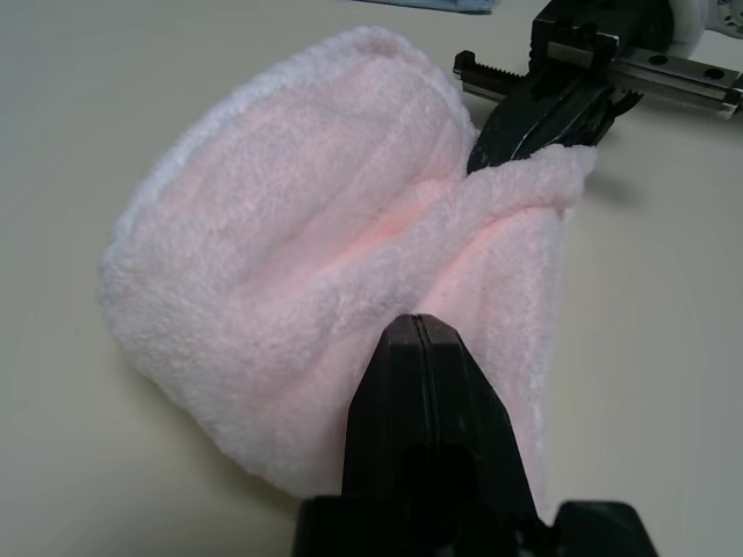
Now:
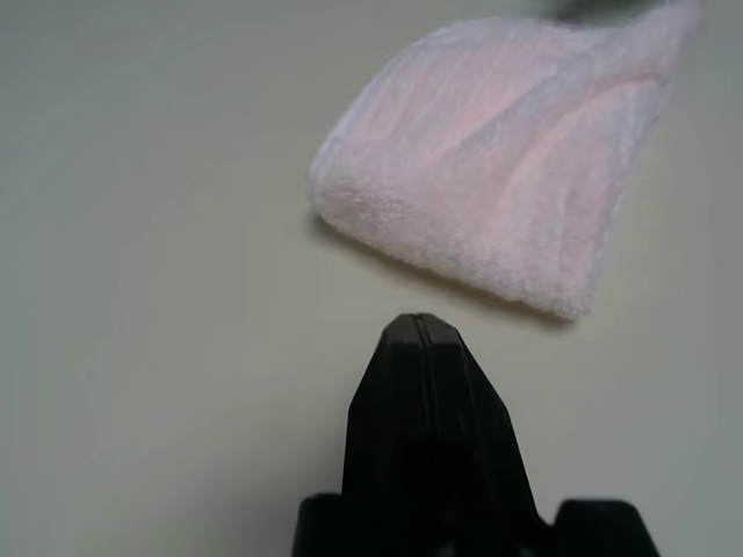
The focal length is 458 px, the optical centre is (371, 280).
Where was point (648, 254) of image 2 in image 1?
[584, 432]
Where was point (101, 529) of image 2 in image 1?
out of view
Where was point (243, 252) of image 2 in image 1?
out of view
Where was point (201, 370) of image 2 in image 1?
out of view
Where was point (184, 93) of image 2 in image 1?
out of view
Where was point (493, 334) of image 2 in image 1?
out of view
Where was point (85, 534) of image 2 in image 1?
out of view
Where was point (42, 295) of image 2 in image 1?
out of view
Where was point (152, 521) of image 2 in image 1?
out of view
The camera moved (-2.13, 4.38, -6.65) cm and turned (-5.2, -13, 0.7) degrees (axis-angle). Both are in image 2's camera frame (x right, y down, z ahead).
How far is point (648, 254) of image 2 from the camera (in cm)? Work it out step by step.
Match in image 1: (584, 432)
Lens distortion: small
With the camera's turn undone = (584, 432) rotated by (5.2, 13, -0.7) degrees = (721, 402)
Parallax in y = 402 − 254 = 148 px
Pixels from centre = 402 − 280 = 122 px
Depth = (focal length × move down − pixels from centre × move ahead) / parallax = (458 × 4.38 − 122 × (-6.65)) / 148 = (2006.04 − (-811.3)) / 148 = 2817.34 / 148 = 19.0 cm
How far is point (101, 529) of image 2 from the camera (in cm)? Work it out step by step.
Match in image 1: out of view, so can't triangulate
Depth ≈ 15.9 cm
